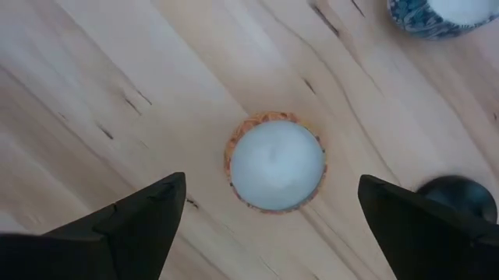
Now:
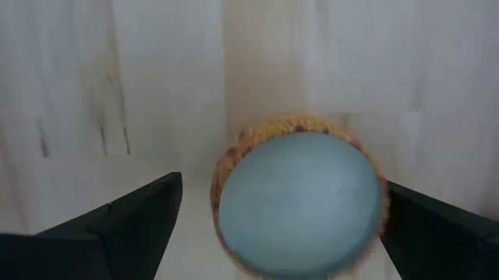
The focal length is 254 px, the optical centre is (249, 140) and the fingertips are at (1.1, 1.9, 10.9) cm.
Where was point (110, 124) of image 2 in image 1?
[129, 94]
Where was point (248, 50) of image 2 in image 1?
out of view
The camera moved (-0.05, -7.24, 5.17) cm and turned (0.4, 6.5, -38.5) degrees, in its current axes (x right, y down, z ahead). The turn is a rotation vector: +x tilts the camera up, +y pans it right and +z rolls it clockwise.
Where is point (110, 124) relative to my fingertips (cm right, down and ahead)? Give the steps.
Same point in image 1: (129, 94)
Lens distortion: small
Without the rotation = (129, 94) rotated by (-0.4, -6.5, 38.5) degrees = (153, 16)
Disparity in y = 16 - 124 = -108 px
Pixels from centre = 16 - 140 = -124 px
Depth = (focal length × move down - pixels from centre × move ahead) / disparity = (254 × (-7.24) - (-124) × 5.17) / (-108) = (-1838.96 - (-641.08)) / (-108) = -1197.88 / (-108) = 11.1 cm
Right of the camera = (x - centre x) × depth / focal length = (110 - 249) × 11.1 / 254 = -6.1 cm
Down from the camera = (y - centre y) × depth / focal length = (124 - 140) × 11.1 / 254 = -0.7 cm
Offset = (right, down, depth) - fingertips = (-6.1, -0.7, 11.1) - (1.1, 1.9, 10.9) = (-7.2, -2.6, 0.2) cm
Is that point where the fingertips would close? no
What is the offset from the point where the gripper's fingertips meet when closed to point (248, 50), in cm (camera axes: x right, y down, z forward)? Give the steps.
Same point in image 1: out of view, so can't triangulate
Depth by eye ≈ 10.6 cm
Right of the camera = (x - centre x) × depth / focal length = (248 - 249) × 10.6 / 254 = 0.0 cm
Down from the camera = (y - centre y) × depth / focal length = (50 - 140) × 10.6 / 254 = -3.8 cm
Offset = (right, down, depth) - fingertips = (0.0, -3.8, 10.6) - (1.1, 1.9, 10.9) = (-1.1, -5.7, -0.3) cm
Is that point where the fingertips would close? no
